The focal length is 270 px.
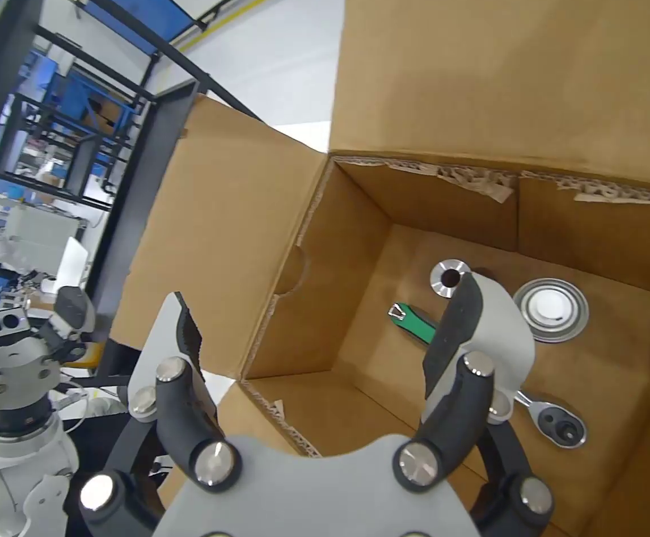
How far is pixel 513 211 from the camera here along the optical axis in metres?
0.203

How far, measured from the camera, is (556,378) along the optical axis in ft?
0.793

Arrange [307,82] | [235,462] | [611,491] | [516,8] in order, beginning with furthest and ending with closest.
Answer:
[307,82], [611,491], [516,8], [235,462]

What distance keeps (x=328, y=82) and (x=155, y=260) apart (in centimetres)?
168.4

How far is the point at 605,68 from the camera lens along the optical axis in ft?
0.395

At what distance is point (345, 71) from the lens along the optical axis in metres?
0.224

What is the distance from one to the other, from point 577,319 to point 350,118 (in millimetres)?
271

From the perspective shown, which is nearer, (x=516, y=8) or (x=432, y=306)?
(x=516, y=8)

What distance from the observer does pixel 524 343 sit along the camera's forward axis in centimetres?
7.6

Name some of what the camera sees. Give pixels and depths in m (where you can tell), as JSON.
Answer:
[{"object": "box floor", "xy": [629, 340]}, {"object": "round metal lid", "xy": [551, 310], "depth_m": 0.247}, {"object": "green-handled ratchet wrench", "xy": [417, 323], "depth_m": 0.304}, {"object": "small silver ring", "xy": [450, 277]}]

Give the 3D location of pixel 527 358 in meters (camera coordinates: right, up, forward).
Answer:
(0.057, -0.026, 0.075)

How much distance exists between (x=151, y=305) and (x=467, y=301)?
0.798 feet

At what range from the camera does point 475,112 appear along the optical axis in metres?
0.166

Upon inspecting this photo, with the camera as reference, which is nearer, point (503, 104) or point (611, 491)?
point (503, 104)

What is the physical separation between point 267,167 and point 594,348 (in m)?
0.336

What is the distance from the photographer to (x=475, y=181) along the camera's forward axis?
18.5cm

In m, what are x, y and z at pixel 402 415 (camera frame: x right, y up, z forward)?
(0.087, -0.173, 0.315)

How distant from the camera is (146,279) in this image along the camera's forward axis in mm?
230
